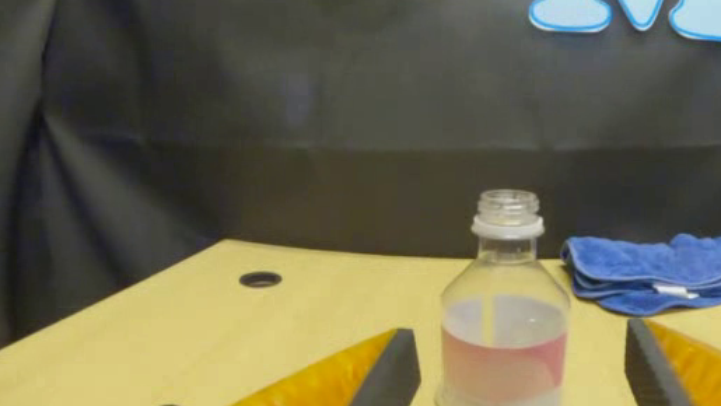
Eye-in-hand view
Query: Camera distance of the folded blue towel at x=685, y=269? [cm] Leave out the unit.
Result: 44.5
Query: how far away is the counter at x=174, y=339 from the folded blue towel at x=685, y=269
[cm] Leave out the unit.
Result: 59.5
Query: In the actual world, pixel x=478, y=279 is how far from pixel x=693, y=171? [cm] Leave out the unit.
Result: 51.3
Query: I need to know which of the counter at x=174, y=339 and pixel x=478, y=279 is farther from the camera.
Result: counter at x=174, y=339
